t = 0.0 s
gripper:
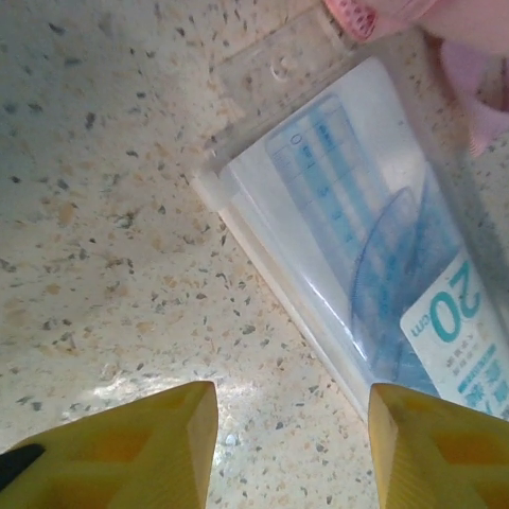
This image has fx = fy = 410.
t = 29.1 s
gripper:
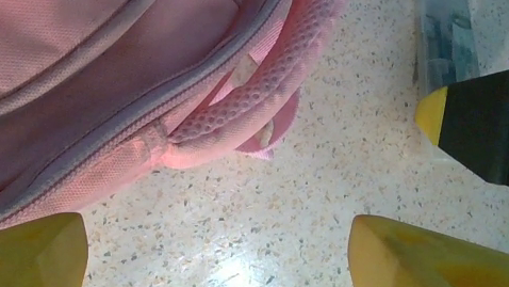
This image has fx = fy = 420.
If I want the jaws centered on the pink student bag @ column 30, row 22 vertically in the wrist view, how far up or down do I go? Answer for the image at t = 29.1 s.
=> 1.4 inches up.
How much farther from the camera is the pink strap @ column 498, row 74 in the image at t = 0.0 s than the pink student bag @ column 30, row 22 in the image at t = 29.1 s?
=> 2.6 inches.
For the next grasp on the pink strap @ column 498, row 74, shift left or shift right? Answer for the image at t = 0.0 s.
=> Right.
